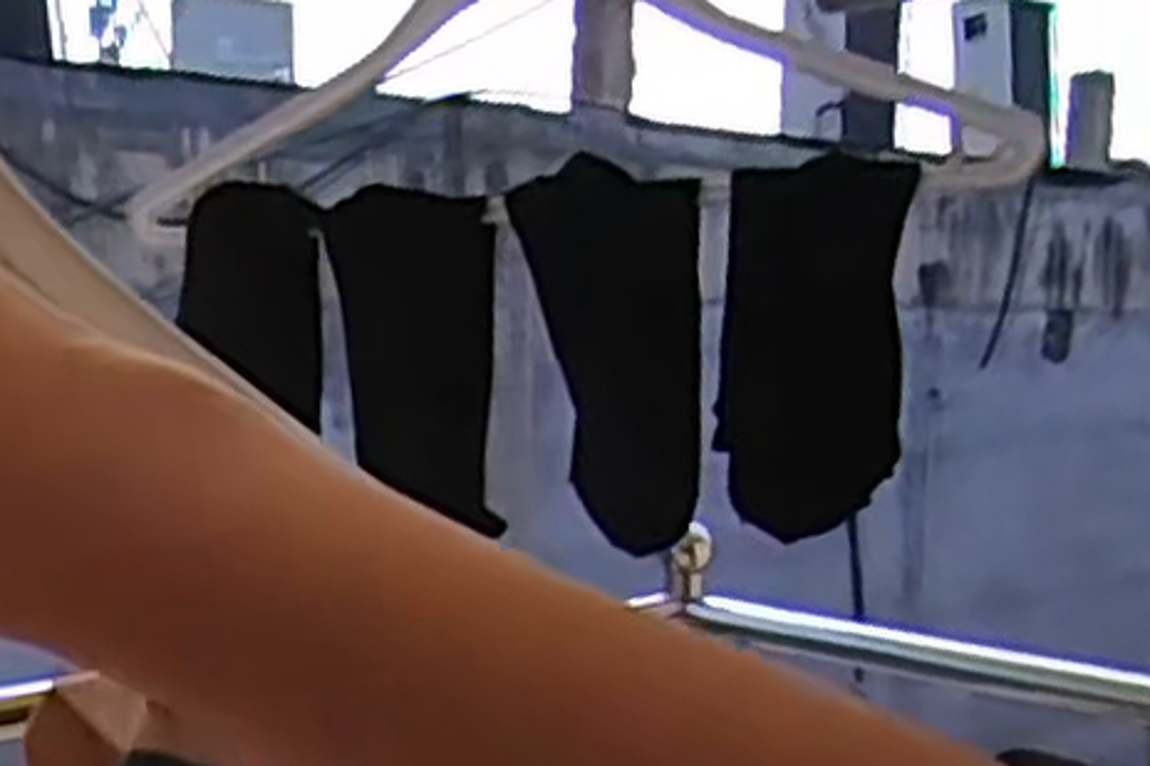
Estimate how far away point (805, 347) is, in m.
0.637
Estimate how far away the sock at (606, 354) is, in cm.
67.4
